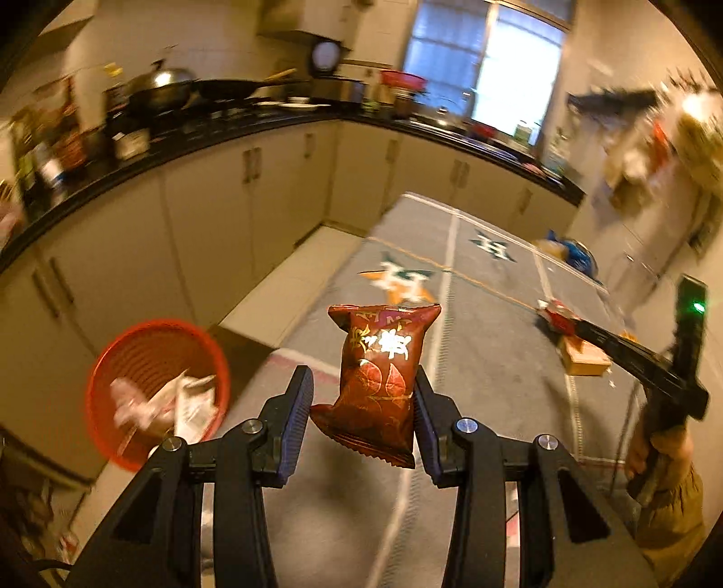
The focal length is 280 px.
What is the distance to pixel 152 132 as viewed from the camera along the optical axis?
1.951ft

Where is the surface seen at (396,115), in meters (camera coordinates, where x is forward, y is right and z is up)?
(1.448, 0.231, 1.154)

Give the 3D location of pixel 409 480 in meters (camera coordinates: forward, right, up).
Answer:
(0.181, 0.039, -0.140)

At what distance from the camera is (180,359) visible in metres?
0.338

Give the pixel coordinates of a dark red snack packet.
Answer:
(380, 376)

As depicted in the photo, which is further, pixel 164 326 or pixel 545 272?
pixel 545 272

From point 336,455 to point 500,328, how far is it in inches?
10.37

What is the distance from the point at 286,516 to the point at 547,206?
5.468 feet

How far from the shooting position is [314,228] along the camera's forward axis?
170.5 cm

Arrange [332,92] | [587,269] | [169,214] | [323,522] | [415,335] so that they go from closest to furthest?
[415,335] < [323,522] < [169,214] < [587,269] < [332,92]

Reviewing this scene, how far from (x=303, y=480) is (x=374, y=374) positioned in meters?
0.132

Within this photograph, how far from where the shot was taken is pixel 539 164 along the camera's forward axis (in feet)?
4.650

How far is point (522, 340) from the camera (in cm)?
32.6

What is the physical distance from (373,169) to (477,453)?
1.633 meters

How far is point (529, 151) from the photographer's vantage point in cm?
149.0

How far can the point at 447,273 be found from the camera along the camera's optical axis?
1.305ft

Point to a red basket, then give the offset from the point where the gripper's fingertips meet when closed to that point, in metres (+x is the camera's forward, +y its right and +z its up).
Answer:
[153, 386], offset (0.201, -0.322, -0.100)

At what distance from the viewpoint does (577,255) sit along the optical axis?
0.812m

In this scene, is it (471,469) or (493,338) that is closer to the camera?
(471,469)
